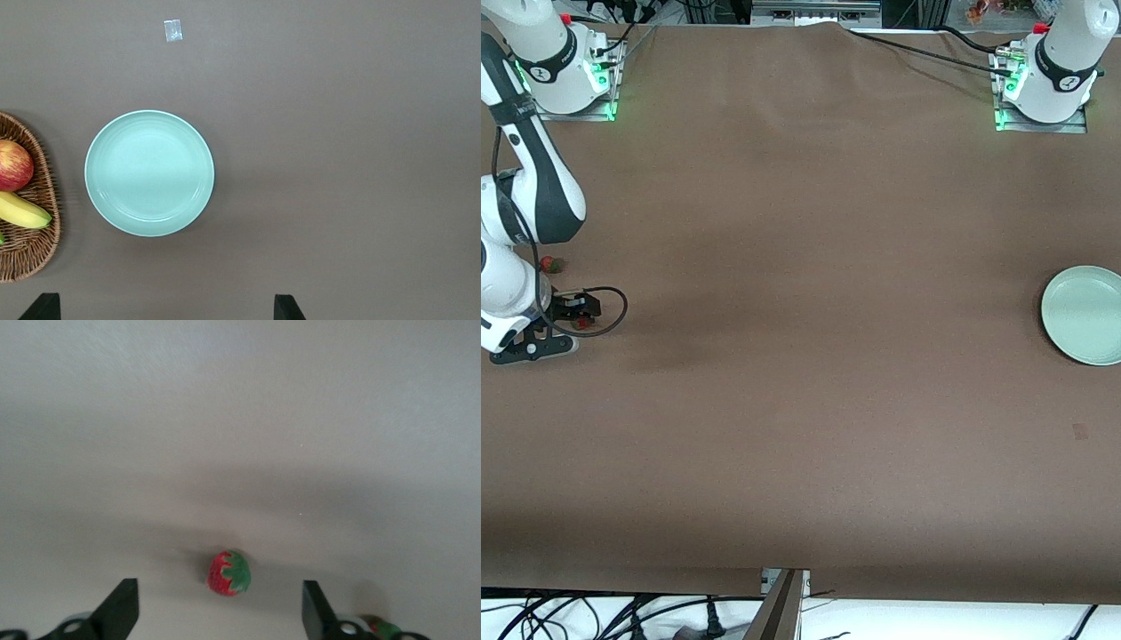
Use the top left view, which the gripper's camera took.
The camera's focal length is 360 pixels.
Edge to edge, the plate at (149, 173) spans 20cm.
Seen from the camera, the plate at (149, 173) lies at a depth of 57cm.
